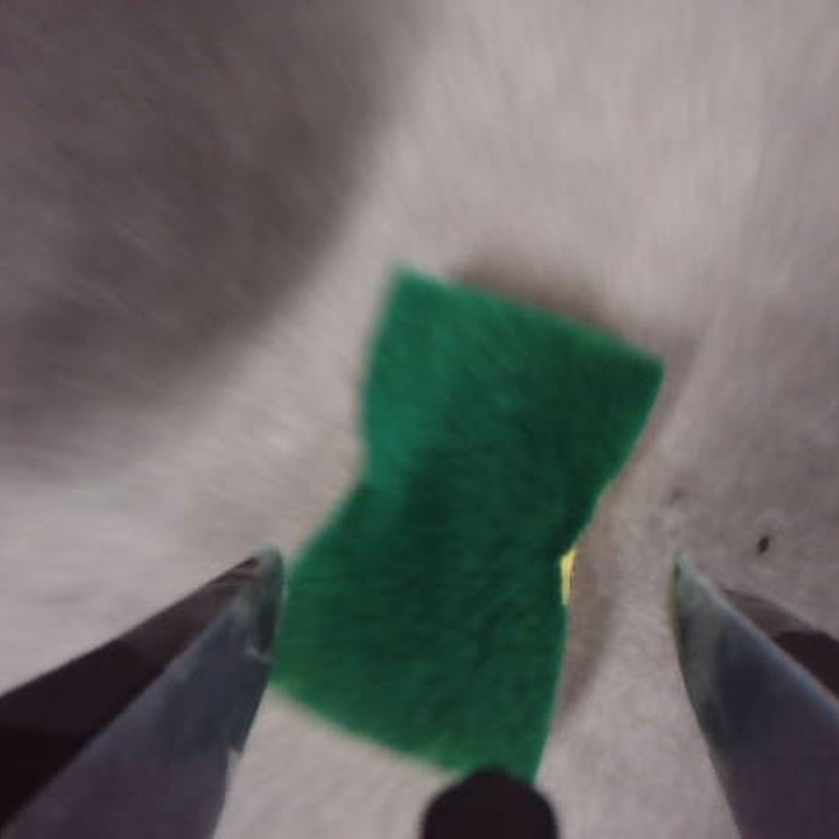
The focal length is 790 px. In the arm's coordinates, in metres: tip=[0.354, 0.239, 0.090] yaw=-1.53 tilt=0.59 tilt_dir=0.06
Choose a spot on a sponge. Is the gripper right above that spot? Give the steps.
Sponge: pixel (422, 628)
Spot straight below the gripper: (477, 574)
Error right in the image ≈ -0.011 m
Error up in the image ≈ -0.012 m
Image right, in the arm's axes = (cos(yaw), sin(yaw)) = (cos(-1.53), sin(-1.53)) = (0.041, -0.999)
Image up, in the arm's axes = (-sin(yaw), cos(yaw)) = (0.999, 0.041)
Move = error right * image right + error up * image up = -0.011 * (0.041, -0.999) + (-0.012) * (0.999, 0.041) = (-0.012, 0.010) m
Target = tip + move = (0.354, 0.239) + (-0.012, 0.010) = (0.342, 0.249) m
Length of the move = sqrt((-0.012)^2 + 0.010^2) = 0.016 m
Lined up (within 0.02 m)? 0.016 < 0.02, so yes
